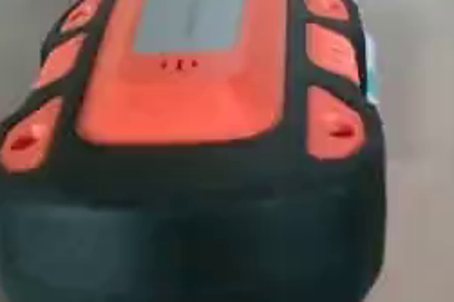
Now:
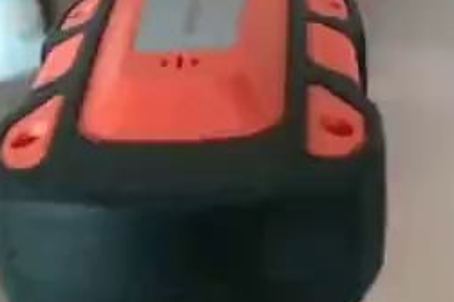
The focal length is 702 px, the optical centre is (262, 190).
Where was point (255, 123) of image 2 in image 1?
moved
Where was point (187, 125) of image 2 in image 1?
moved
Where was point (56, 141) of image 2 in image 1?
on the gripper
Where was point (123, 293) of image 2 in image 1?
on the gripper
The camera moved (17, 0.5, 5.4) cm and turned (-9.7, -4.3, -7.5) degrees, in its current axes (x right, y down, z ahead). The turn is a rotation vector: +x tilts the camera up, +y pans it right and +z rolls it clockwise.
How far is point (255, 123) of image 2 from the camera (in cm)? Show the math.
Same point in image 1: it moved, so can't triangulate
Depth ≈ 9.2 cm
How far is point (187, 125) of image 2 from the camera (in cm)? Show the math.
Same point in image 1: it moved, so can't triangulate
Depth ≈ 9.2 cm
